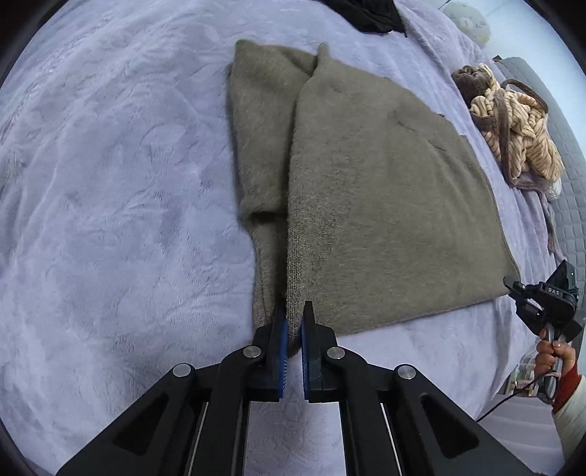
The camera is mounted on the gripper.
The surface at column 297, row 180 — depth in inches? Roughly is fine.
Close to 6 inches.
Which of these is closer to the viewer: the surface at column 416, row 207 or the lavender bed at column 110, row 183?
Closer: the lavender bed at column 110, row 183
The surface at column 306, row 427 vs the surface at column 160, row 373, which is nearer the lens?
The surface at column 160, row 373 is nearer the lens.
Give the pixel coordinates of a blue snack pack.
This image doesn't seem to have a blue snack pack in it.
